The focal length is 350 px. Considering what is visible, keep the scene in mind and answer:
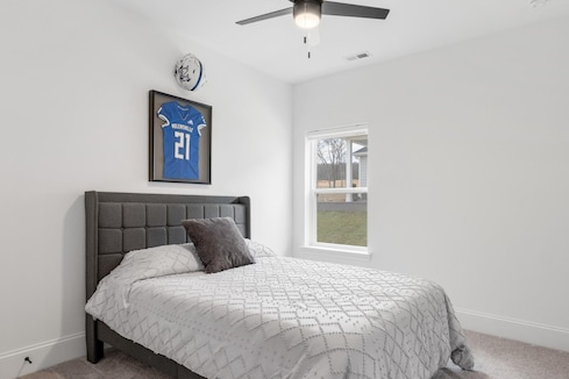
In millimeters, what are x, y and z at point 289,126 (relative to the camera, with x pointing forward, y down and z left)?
(4532, -805, -66)

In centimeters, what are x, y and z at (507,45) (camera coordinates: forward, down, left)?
(302, -125, -194)

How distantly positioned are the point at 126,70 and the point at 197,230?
142 cm

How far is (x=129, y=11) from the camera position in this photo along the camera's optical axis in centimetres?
294

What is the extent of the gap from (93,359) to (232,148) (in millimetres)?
2220

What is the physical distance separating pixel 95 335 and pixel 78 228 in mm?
773

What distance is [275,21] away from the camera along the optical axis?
9.86 feet

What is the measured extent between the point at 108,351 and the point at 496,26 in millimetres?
4076

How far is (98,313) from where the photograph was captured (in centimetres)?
244

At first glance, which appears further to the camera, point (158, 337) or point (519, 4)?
point (519, 4)

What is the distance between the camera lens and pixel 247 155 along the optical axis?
3.97 m

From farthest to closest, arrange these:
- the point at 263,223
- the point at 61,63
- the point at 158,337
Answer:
the point at 263,223, the point at 61,63, the point at 158,337

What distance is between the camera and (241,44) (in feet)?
11.4

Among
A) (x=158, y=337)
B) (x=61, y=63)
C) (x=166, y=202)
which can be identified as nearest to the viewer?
(x=158, y=337)

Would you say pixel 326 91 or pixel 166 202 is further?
pixel 326 91

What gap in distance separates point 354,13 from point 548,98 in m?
1.85

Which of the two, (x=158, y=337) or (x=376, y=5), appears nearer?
(x=158, y=337)

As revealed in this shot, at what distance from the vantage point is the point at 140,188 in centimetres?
302

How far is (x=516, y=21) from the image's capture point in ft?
9.46

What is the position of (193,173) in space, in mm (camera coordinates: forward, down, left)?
(3390, -147, 851)

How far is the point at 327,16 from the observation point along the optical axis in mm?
2901

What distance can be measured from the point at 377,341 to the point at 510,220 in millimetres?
2190

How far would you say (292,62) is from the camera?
3.87m
